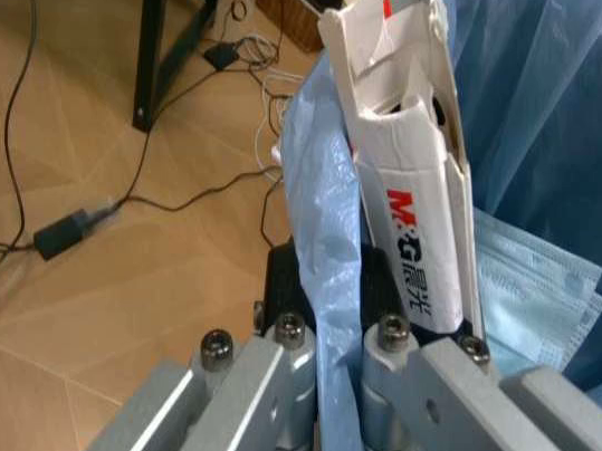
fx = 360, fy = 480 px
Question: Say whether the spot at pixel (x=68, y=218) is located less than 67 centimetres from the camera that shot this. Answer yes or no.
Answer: no

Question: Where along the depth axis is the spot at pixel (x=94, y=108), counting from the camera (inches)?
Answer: It's roughly 44.9 inches from the lens.

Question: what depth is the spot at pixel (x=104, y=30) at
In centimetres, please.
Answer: Around 136.0 centimetres.

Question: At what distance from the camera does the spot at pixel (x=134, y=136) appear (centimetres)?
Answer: Approximately 115.3 centimetres.

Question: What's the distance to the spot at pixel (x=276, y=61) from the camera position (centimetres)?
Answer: It's roughly 177.0 centimetres from the lens.

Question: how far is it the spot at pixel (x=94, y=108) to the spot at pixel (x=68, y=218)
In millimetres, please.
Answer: That's roughly 383 millimetres.

